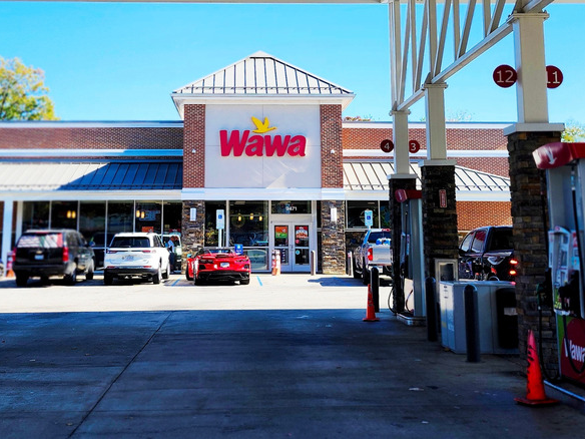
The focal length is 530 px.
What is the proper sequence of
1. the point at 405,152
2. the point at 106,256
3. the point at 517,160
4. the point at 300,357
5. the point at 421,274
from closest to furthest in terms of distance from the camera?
1. the point at 517,160
2. the point at 300,357
3. the point at 421,274
4. the point at 405,152
5. the point at 106,256

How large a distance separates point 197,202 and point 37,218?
867 centimetres

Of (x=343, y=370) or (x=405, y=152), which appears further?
(x=405, y=152)

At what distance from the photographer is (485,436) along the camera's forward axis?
4277mm

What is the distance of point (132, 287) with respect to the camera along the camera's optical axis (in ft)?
64.1

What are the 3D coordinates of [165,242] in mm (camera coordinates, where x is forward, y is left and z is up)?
(25926, 6021, -1074)

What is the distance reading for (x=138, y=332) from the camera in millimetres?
9784

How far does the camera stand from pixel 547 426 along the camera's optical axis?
4.50 meters

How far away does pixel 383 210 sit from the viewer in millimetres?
25914

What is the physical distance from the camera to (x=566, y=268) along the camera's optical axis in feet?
16.2

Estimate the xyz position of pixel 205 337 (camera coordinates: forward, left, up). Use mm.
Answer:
(9148, 1458, -1991)

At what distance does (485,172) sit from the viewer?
28.3m

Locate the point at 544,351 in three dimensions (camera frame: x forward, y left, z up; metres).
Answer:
(5.87, -2.84, -1.49)

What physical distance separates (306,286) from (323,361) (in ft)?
39.0

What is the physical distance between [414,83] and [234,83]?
15830 mm

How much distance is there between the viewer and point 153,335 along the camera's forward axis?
31.0ft

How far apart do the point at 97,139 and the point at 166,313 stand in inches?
752

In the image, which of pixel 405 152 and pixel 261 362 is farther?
pixel 405 152

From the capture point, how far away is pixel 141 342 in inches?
347

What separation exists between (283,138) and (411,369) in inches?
744

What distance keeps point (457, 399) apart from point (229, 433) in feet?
7.75

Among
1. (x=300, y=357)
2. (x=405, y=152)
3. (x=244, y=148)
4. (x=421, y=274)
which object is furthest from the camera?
(x=244, y=148)
